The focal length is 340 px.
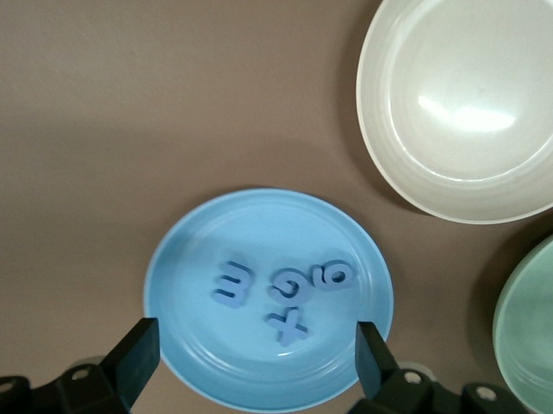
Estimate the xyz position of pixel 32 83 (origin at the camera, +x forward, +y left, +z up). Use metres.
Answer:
(0.252, 0.187, 0.097)

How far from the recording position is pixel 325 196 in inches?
10.62

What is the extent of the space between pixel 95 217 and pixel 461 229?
0.995 feet

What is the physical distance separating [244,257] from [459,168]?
0.183m

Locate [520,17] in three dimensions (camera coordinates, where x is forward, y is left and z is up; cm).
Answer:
(23.3, -16.9, 13.5)

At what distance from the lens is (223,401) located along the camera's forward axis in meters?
0.285

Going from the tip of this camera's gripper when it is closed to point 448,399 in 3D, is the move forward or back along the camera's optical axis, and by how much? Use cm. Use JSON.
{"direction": "back", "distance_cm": 6.3}

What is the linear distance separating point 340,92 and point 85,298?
0.277 m

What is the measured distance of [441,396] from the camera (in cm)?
10.2

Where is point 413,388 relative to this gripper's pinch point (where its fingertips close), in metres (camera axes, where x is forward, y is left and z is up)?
(-0.065, -0.050, 0.009)

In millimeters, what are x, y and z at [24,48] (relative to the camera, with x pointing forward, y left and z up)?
(247, 189, 120)

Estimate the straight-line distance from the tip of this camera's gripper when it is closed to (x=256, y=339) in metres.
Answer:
0.142

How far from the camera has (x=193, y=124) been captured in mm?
258

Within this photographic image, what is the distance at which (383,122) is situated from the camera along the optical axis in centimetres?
24.4

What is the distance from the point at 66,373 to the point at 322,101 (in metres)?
0.224

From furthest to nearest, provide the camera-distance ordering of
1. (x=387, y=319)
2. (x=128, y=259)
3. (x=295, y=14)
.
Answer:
(x=128, y=259) → (x=387, y=319) → (x=295, y=14)

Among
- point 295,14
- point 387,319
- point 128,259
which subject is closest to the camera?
point 295,14

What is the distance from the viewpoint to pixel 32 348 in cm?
30.5

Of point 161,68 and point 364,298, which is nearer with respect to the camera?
point 161,68

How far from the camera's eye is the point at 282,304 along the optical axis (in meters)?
0.287

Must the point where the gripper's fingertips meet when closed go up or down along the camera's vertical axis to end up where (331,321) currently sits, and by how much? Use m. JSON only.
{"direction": "down", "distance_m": 0.034}

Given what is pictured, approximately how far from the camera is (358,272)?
27.7 cm

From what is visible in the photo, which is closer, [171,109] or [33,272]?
[171,109]

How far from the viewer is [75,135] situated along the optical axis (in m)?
0.261

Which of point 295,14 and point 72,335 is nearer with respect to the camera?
point 295,14

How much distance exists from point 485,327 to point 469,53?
0.754 ft

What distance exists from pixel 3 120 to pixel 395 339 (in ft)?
1.219
